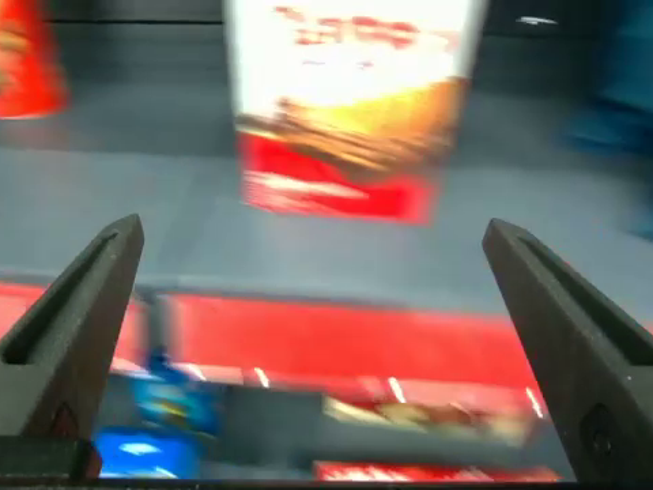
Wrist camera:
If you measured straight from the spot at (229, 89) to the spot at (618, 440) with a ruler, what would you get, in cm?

40.9

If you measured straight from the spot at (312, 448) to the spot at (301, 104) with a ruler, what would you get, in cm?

48.3

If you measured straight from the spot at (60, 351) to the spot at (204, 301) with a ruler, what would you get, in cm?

14.0

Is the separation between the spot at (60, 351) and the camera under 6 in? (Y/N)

Y.

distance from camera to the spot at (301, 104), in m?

0.219

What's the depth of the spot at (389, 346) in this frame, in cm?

21.7

